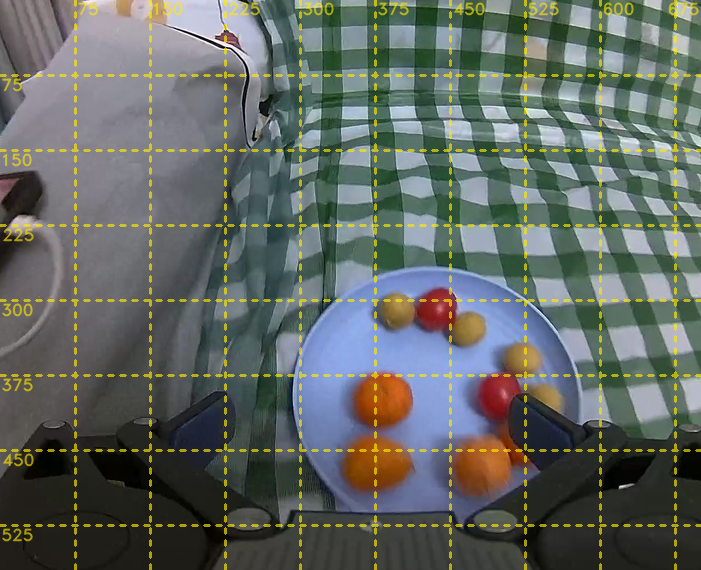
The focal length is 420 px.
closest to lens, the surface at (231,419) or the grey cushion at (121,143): the surface at (231,419)
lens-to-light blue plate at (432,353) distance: 0.29 meters
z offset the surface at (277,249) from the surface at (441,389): 0.06 meters
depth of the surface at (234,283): 0.32 meters
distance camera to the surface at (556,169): 0.42 meters
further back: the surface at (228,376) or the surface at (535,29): the surface at (535,29)
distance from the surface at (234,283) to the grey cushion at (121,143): 0.14 meters
